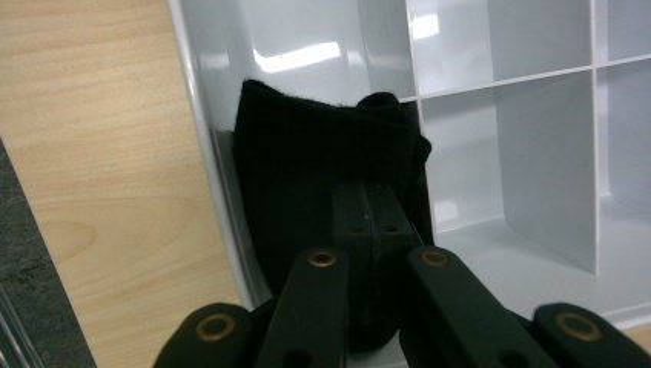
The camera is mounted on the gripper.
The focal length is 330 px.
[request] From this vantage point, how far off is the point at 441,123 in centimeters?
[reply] 16.3 cm
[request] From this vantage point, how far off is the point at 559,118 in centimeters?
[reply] 12.8 cm
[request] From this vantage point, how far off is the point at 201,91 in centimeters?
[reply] 8.0 cm
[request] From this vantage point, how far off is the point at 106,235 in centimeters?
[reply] 15.5 cm
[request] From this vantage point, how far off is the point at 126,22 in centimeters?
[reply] 14.1 cm
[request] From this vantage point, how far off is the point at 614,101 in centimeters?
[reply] 16.7 cm
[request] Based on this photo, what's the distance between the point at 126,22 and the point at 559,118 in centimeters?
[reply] 18.2 cm
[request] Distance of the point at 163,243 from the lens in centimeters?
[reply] 15.9 cm
